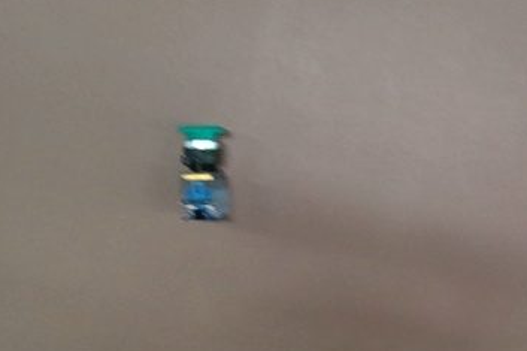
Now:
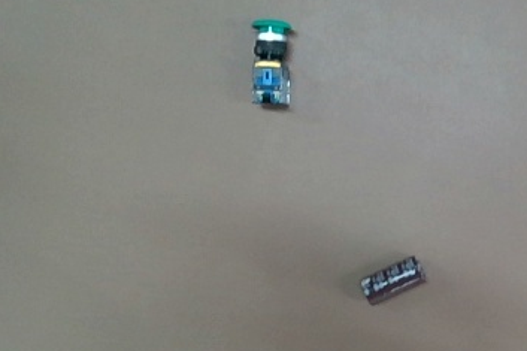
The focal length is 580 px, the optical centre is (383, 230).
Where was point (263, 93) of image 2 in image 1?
[194, 208]
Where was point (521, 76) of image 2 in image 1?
[488, 170]
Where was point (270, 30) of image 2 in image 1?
[199, 137]
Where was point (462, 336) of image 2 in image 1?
out of view
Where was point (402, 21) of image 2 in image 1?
[350, 115]
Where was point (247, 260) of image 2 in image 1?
out of view
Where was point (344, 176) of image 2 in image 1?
[294, 290]
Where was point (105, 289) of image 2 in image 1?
out of view
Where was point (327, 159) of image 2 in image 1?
[274, 271]
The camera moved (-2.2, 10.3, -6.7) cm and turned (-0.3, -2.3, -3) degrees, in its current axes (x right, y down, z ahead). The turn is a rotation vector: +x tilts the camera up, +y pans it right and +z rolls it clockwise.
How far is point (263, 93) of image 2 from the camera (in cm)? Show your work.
Same point in image 1: (194, 208)
Lens distortion: small
Without the rotation = (194, 208) rotated by (0.3, 2.3, 3) degrees = (221, 196)
Parallax in y = 196 - 93 = 103 px
Pixels from centre = 196 - 230 = -34 px
Depth = (focal length * move down - pixels from centre * move ahead) / parallax = (580 * 10.3 - (-34) * (-6.7)) / 103 = (5974 - 227.8) / 103 = 5746.2 / 103 = 55.8 cm
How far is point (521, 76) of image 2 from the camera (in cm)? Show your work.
Same point in image 1: (488, 170)
Lens distortion: small
Without the rotation = (488, 170) rotated by (0.3, 2.3, 3) degrees = (515, 173)
Parallax in y = 173 - 76 = 97 px
Pixels from centre = 173 - 230 = -57 px
Depth = (focal length * move down - pixels from centre * move ahead) / parallax = (580 * 10.3 - (-57) * (-6.7)) / 97 = (5974 - 381.9) / 97 = 5592.1 / 97 = 57.7 cm
